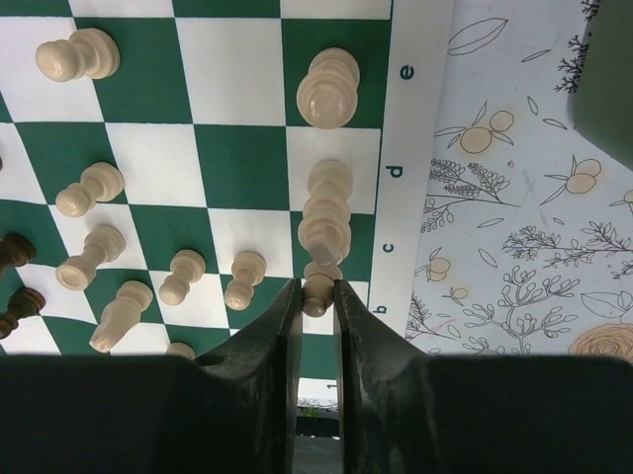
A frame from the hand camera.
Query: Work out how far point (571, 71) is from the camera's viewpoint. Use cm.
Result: 13.2 cm
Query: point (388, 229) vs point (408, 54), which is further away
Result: Point (388, 229)
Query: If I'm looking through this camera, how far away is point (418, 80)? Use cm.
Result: 13.6 cm
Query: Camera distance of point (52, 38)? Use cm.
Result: 13.8 cm
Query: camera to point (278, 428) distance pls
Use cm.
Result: 7.0 cm
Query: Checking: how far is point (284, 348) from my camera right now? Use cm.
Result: 8.5 cm
